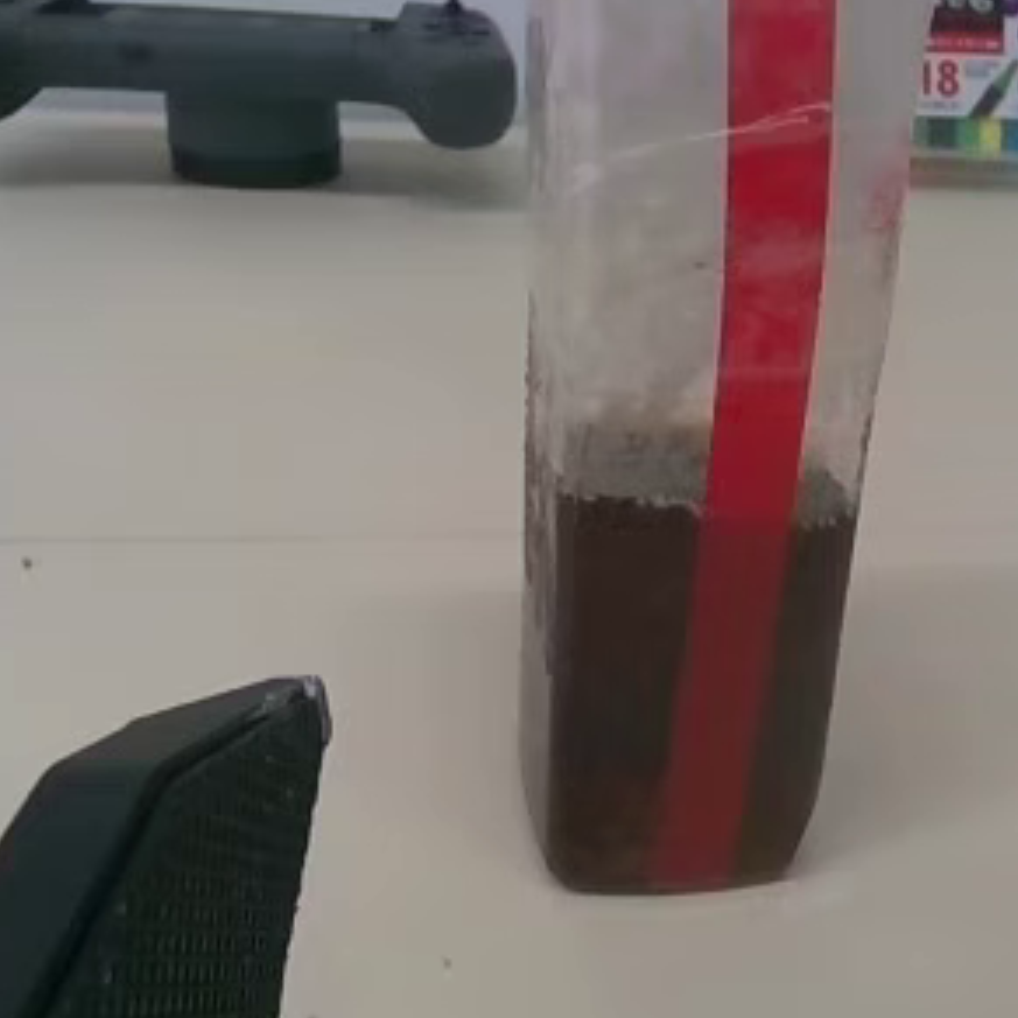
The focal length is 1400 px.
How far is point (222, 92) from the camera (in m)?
0.493
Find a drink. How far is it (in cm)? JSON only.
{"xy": [676, 683], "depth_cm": 19.9}
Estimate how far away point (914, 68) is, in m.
0.171
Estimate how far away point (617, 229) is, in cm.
17.3
